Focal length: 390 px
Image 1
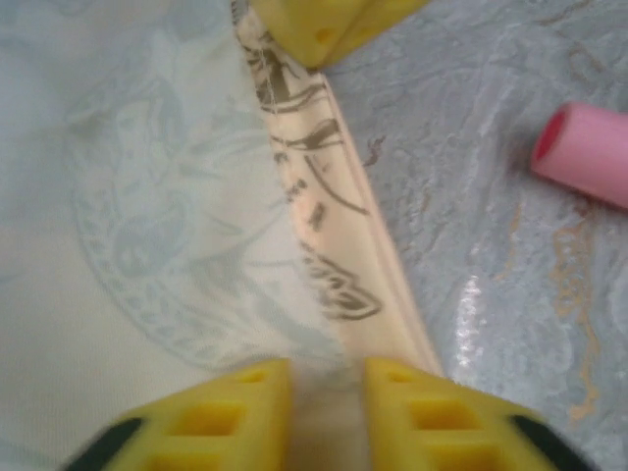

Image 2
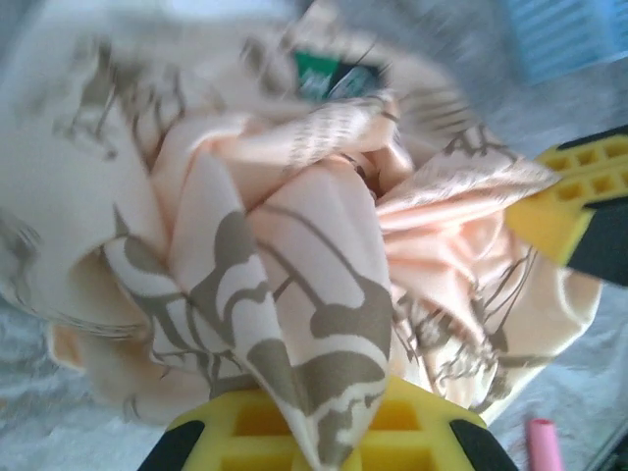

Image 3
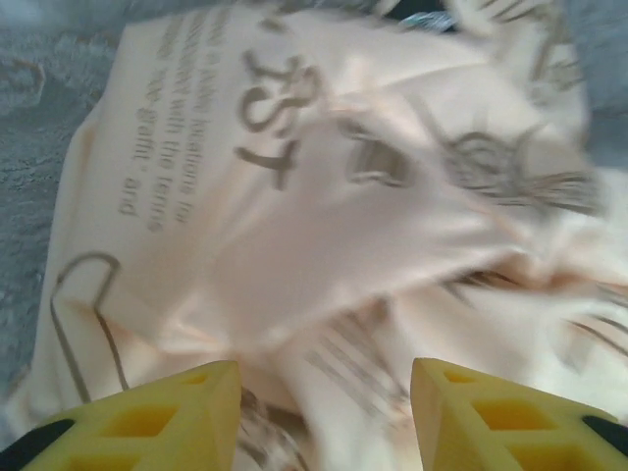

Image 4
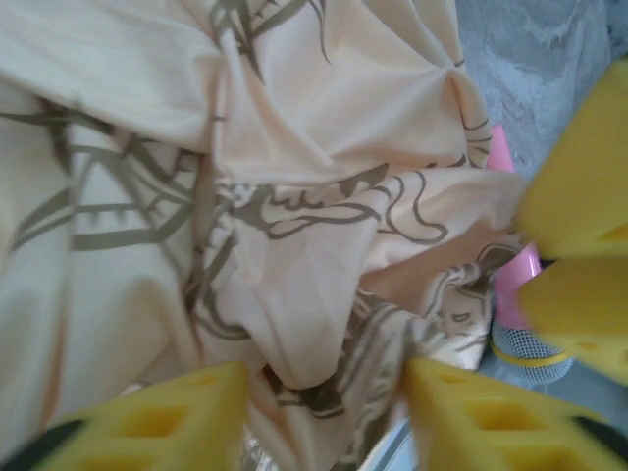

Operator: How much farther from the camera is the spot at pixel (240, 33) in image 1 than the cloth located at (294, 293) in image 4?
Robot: 3.8 centimeters
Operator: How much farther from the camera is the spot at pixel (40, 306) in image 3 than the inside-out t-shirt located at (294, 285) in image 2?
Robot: 4.2 centimeters
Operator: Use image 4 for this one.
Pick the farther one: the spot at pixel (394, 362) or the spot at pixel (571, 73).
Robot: The spot at pixel (571, 73)
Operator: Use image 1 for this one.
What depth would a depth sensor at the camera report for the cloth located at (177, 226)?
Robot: Around 10.5 centimeters
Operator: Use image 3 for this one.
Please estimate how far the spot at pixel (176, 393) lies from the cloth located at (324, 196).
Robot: Around 7.6 centimeters
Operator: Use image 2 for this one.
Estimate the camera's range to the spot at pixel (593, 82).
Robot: Around 53.7 centimeters
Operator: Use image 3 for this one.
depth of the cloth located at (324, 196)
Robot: Around 12.9 centimeters
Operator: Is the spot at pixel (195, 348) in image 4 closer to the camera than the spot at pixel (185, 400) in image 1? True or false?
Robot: False
